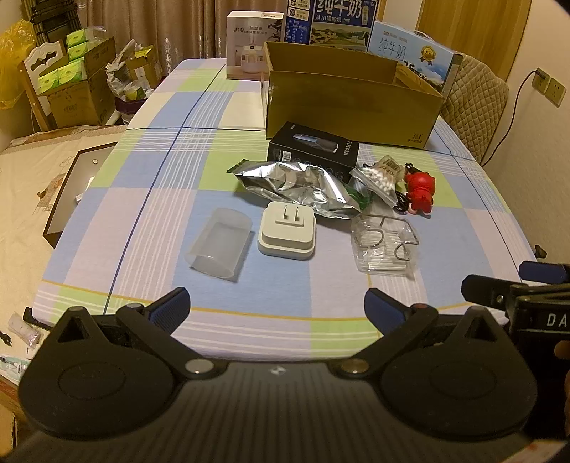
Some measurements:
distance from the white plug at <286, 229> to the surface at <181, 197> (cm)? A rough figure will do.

approx. 16 cm

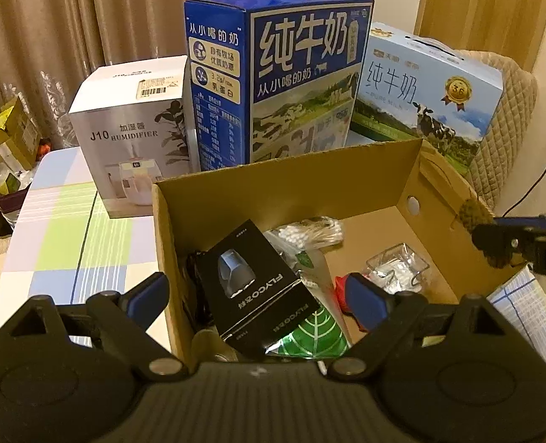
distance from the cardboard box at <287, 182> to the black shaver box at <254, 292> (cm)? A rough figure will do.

approx. 14 cm

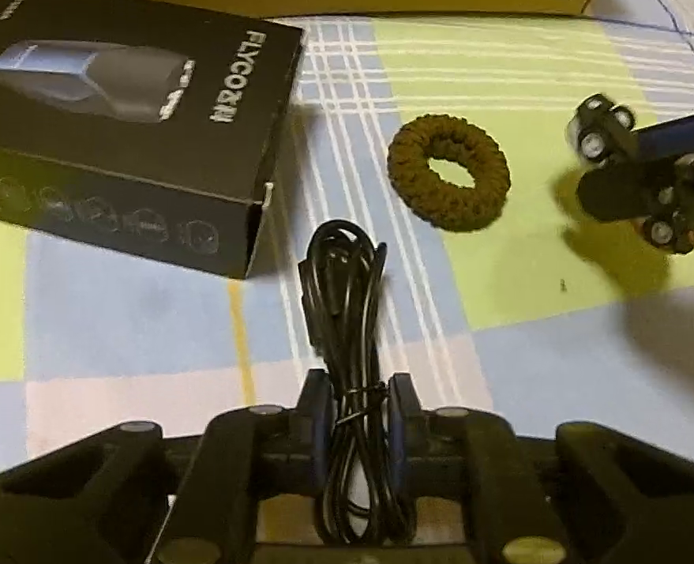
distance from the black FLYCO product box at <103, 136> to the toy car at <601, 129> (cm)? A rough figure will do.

approx. 16 cm

